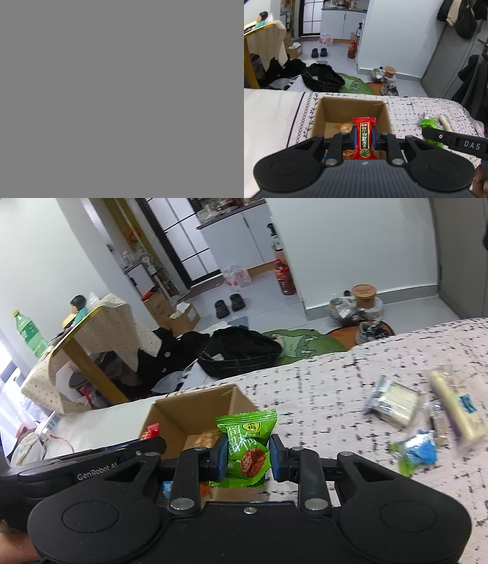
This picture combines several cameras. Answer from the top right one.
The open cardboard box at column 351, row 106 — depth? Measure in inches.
10.8
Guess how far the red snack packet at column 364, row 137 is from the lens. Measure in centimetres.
13.0
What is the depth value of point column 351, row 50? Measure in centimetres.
155.1
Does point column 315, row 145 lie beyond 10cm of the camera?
no
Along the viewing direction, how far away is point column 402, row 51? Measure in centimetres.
124.4
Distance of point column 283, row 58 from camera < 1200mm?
yes
